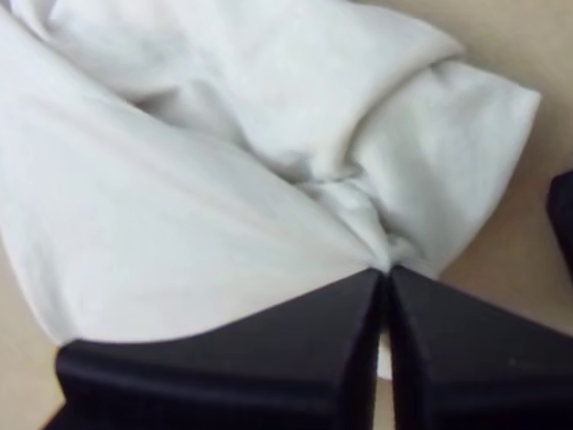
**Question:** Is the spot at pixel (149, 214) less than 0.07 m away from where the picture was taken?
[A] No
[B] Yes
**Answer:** A

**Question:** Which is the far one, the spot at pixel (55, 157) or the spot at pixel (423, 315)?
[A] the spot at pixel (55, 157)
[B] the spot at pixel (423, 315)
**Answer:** A

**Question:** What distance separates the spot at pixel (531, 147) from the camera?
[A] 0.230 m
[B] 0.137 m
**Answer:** B

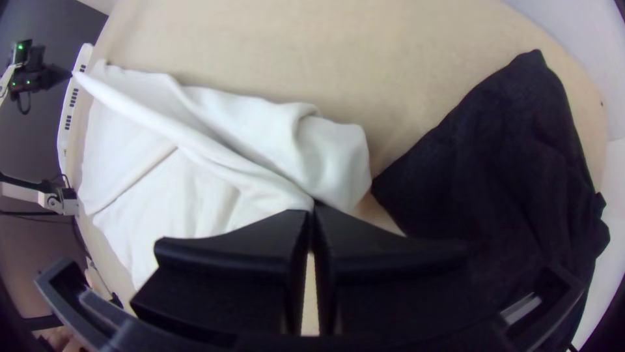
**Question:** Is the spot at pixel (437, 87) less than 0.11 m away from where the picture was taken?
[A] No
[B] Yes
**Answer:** A

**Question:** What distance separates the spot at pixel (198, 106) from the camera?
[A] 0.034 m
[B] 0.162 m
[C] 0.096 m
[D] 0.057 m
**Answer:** B

